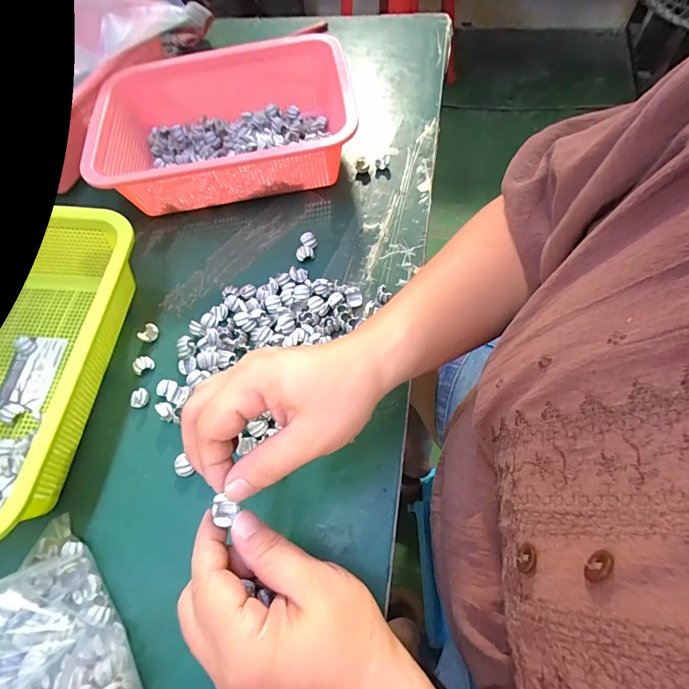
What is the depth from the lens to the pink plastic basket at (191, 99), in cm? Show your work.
Edges: (81, 157), (357, 109)
Physical span across the view ≈ 30.8 cm
Span in the image = √((357 - 81)² + (157 - 109)²) = 280 px
Focal length ≈ 400 px
Depth = focal length × physical span / span in the image = 400 × 30.8 / 280 = 44.0 cm
